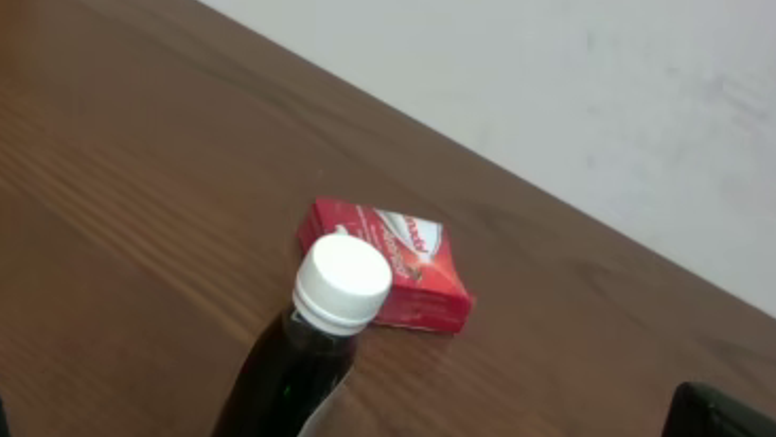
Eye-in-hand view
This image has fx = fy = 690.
Estimate depth: the red box @ (431, 302).
(a) 17.7 cm (b) 37.6 cm (c) 8.4 cm
(b) 37.6 cm

How wide should I open the fingers to get around the white cap @ (342, 287)?
(a) 2.9 cm (b) 4.9 cm (c) 1.7 cm (d) 1.0 cm
(a) 2.9 cm

In the actual world, the white cap @ (342, 287) is how far from the red box @ (431, 302)?
(a) 17.1 cm (b) 41.4 cm (c) 26.6 cm
(a) 17.1 cm

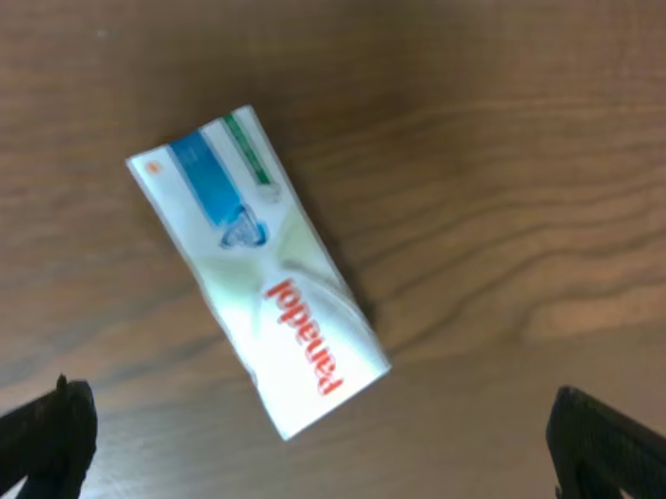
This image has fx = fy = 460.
Estimate depth: the packet @ (213, 177).
(a) 25.6 cm (b) 17.1 cm (c) 38.2 cm
(b) 17.1 cm

How wide should I open the fingers to get around the packet @ (213, 177)?
(a) 2.4 cm (b) 4.9 cm
(b) 4.9 cm

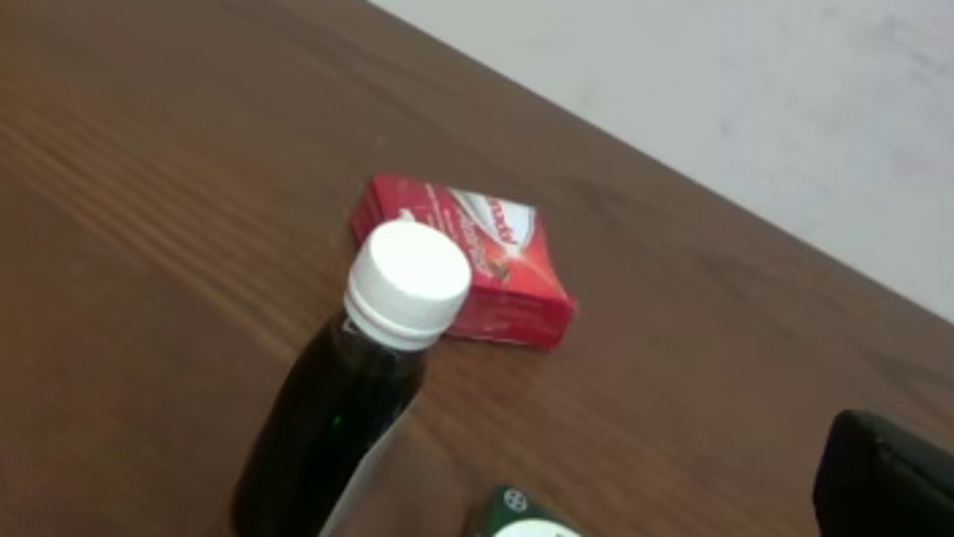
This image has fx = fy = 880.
Estimate depth: the white cap @ (407, 288).
(a) 21.7 cm (b) 41.7 cm
(a) 21.7 cm

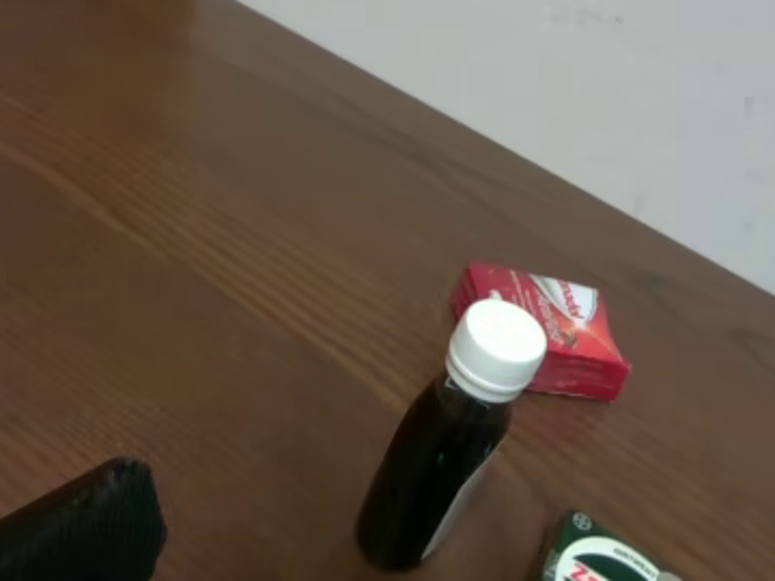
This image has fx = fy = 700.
Estimate depth: the red box @ (586, 369).
(a) 37.6 cm (b) 19.1 cm (c) 9.8 cm (d) 73.7 cm
(a) 37.6 cm

